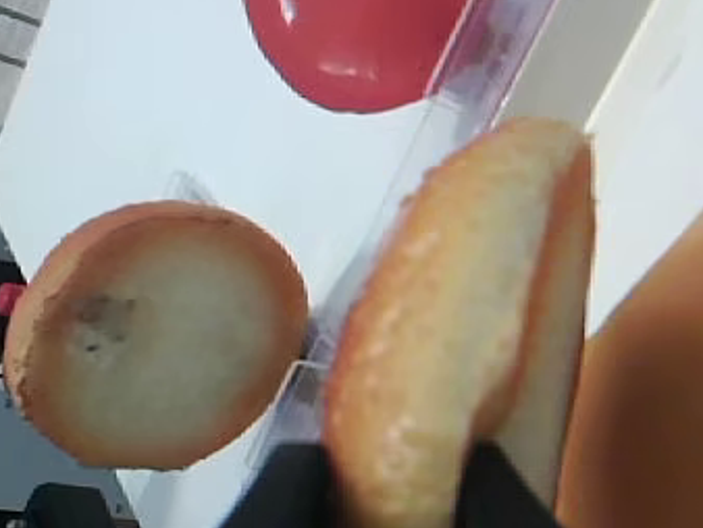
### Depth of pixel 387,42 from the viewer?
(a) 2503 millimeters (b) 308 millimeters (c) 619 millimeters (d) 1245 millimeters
b

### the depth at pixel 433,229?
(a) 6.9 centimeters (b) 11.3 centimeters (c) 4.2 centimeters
b

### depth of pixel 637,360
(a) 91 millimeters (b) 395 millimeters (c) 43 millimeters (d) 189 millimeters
d

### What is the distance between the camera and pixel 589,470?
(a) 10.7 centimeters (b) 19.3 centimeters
b

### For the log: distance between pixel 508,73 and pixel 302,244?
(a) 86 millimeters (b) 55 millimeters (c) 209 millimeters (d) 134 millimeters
d

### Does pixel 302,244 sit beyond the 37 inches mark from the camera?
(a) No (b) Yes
a

